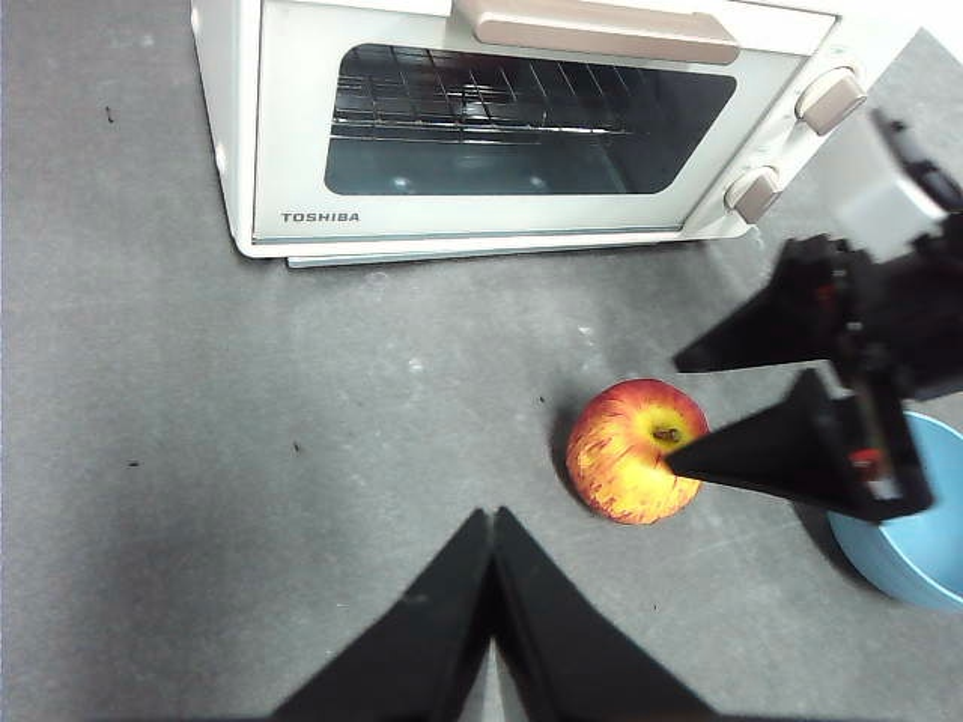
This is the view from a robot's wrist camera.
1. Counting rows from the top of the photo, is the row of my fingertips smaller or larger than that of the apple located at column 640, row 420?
Larger
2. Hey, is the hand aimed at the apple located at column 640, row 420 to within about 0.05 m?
No
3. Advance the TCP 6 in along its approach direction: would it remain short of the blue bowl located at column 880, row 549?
Yes
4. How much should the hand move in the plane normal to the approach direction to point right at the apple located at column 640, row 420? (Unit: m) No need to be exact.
Right 0.07 m, then down 0.08 m
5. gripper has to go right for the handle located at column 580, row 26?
Yes
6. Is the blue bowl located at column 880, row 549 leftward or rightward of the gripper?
Right
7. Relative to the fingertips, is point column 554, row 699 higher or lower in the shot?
Lower
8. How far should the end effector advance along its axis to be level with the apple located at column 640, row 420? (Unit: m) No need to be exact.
0.21 m
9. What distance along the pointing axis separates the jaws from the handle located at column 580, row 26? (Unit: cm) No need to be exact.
21 cm
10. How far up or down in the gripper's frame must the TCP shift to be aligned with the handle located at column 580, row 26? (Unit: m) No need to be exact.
Up 0.10 m
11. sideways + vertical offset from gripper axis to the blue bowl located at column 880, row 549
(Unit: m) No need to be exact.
Right 0.21 m, then down 0.16 m
